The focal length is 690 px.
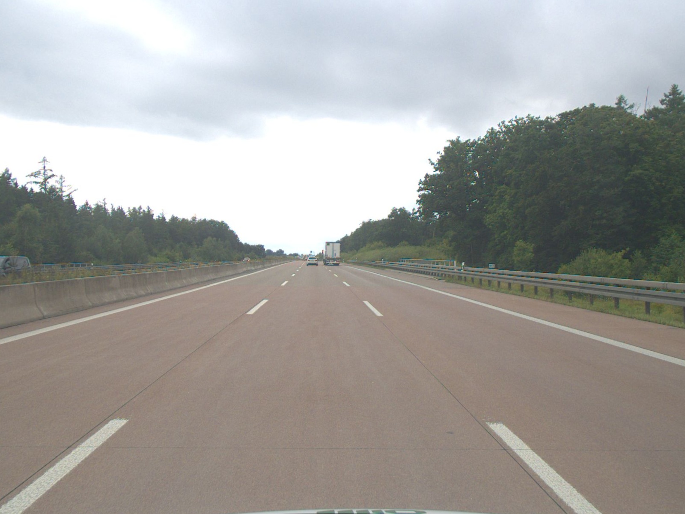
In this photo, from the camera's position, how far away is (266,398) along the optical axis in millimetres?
7447

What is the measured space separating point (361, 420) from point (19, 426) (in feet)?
10.2

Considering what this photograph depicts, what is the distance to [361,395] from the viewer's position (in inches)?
302

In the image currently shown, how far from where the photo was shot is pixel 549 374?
365 inches

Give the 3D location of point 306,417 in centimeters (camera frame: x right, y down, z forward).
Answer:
(-35, 147, 666)

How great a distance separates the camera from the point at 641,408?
722 cm

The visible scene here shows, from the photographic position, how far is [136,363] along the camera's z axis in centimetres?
990

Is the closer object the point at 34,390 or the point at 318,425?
the point at 318,425

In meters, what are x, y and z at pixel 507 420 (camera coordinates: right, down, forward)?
(1.55, 1.47, 6.55)

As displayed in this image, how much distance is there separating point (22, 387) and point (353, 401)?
3826 mm

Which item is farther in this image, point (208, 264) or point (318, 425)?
point (208, 264)

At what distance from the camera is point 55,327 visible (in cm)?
1439

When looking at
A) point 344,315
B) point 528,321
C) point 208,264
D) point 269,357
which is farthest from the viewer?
point 208,264

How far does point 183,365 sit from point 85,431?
357 centimetres

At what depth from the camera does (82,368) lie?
9.35m

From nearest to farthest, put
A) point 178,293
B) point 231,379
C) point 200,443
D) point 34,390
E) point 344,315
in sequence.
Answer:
point 200,443, point 34,390, point 231,379, point 344,315, point 178,293

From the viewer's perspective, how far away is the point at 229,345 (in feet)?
38.8

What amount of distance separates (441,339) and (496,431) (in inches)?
273

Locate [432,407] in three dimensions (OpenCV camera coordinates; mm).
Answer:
(930, 1485, 7163)

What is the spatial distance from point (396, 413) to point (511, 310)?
1407 centimetres

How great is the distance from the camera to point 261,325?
15.3m

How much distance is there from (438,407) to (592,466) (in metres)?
2.15

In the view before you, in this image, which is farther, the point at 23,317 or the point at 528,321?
the point at 528,321
